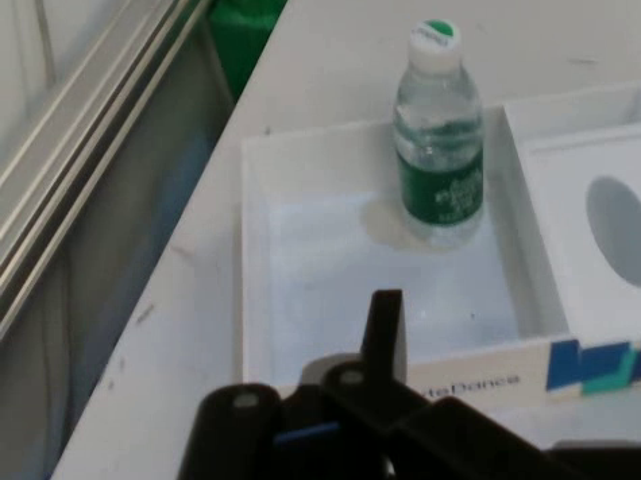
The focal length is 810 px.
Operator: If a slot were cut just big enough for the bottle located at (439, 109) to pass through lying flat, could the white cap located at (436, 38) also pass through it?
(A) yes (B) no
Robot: (A) yes
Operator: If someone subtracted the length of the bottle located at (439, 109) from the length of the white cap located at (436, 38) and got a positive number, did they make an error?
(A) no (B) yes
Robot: (B) yes
